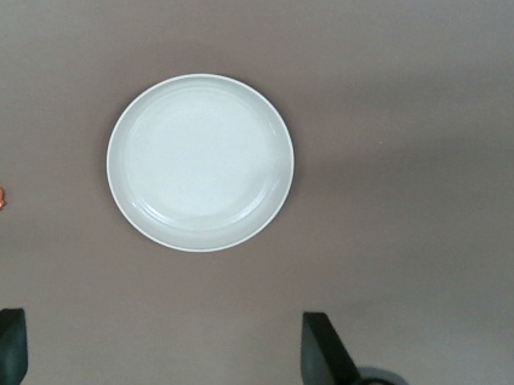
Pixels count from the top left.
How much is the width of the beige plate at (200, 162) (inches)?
I'd put it at 7.9 inches.
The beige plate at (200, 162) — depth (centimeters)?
I'd estimate 51.8 centimeters.
